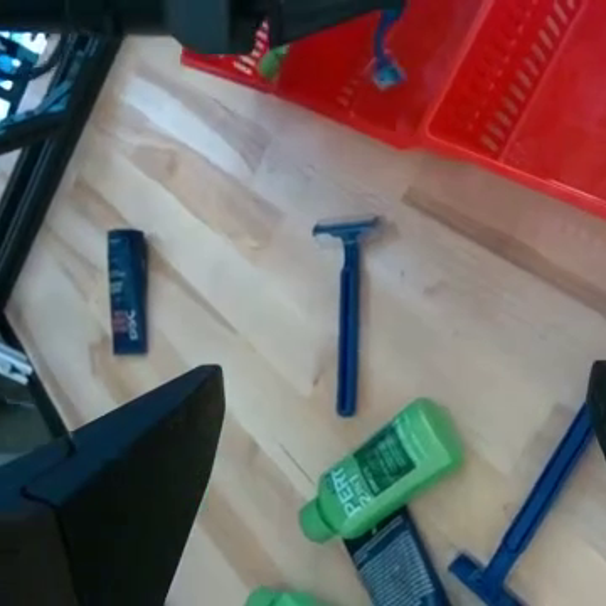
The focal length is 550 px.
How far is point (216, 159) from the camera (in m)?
0.430
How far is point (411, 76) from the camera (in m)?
0.326
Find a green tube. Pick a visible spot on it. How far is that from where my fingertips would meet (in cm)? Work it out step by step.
Where the fingertips would meet: at (419, 394), depth ≈ 10.9 cm
Green tube: at (413, 453), depth ≈ 25.8 cm
Forward = object depth - fingertip depth = 25.8 - 10.9 = 14.9 cm
Right of the fingertips ≈ 1.1 cm
Down from the fingertips ≈ 5.4 cm
Straight-line distance = √(forward² + right² + down²) = √(14.9² + 1.1² + 5.4²) = 15.9 cm
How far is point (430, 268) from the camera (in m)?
0.301
